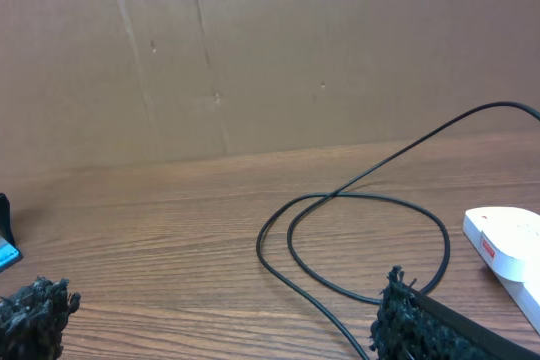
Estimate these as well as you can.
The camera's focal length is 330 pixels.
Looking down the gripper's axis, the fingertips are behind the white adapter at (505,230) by 15.7 cm.
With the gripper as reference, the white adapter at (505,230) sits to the right.
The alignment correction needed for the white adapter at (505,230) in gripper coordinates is 23.3 cm to the right and 8.0 cm down.
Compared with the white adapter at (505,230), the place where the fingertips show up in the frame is lower.
